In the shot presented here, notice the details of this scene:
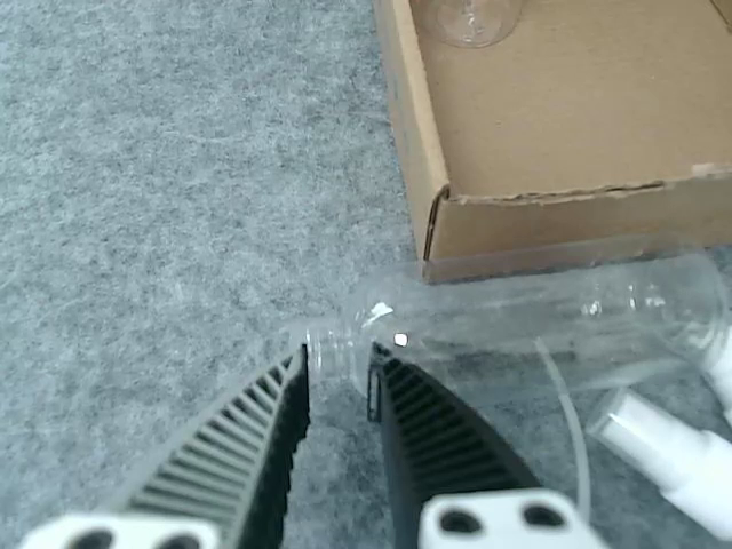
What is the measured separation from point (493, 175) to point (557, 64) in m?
0.061

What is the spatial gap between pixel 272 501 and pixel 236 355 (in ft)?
0.297

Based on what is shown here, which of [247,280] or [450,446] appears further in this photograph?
[247,280]

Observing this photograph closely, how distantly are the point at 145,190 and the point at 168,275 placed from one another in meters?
0.040

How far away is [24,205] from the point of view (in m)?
0.206

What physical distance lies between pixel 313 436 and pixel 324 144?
4.52 inches

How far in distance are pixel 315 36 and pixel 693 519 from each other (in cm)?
23.6

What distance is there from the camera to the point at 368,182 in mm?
203

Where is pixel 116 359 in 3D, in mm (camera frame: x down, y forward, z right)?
(27, 180, -85)

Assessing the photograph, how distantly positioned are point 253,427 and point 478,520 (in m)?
0.047

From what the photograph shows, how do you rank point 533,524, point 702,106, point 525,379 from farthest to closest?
point 702,106 > point 525,379 > point 533,524

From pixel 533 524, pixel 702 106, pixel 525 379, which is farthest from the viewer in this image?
pixel 702 106

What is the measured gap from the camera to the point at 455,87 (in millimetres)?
220

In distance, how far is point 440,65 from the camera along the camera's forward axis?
0.224m

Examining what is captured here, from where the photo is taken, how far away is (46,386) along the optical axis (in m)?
0.178

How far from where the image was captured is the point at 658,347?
15.2 cm

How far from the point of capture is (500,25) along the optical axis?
22.1cm

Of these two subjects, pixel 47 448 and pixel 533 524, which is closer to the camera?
pixel 533 524

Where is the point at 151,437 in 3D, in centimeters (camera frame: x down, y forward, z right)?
(5.1, 16.9, -6.9)

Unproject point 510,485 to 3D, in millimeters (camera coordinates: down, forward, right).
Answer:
(31, 80, 23)

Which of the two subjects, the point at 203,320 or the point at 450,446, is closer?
the point at 450,446

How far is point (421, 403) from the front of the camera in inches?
4.16

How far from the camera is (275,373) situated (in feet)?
0.392
